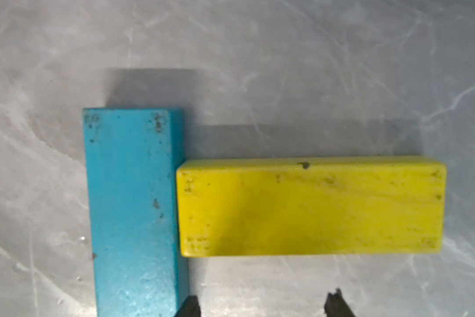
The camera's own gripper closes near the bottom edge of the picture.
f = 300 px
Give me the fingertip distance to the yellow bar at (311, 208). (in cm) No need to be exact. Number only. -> 3
